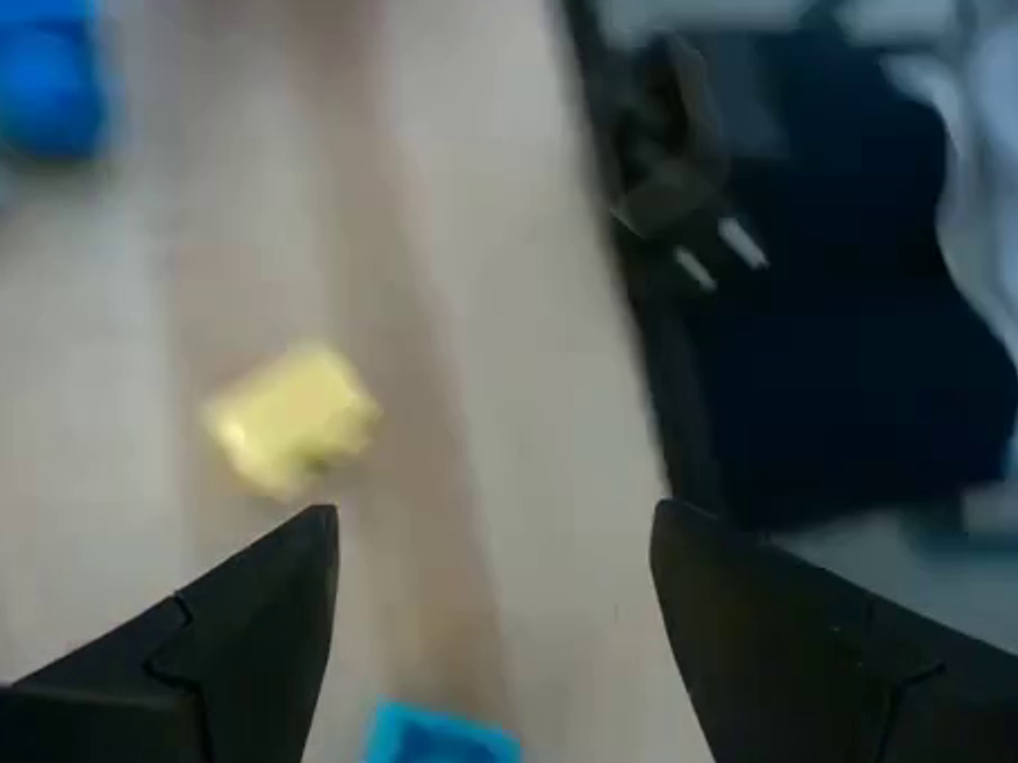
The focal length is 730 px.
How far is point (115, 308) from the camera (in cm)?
18.4
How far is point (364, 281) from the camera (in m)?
0.21
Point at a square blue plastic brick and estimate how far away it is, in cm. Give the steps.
Position in the image: (442, 757)
Edges: (366, 751), (519, 751)
Size in the image = 519 − 366 = 153 px
Real size ≈ 3.4 cm
Distance from the camera = focal length × real size ÷ size in the image = 730 × 3.4 ÷ 153 = 16.2 cm
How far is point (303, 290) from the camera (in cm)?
20.0
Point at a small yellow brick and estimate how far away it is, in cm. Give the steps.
Position in the image: (292, 416)
Edges: (232, 462), (357, 378)
Size in the image = √((357 − 232)² + (462 − 378)²) = 151 px
Real size ≈ 3.3 cm
Distance from the camera = focal length × real size ÷ size in the image = 730 × 3.3 ÷ 151 = 16.0 cm
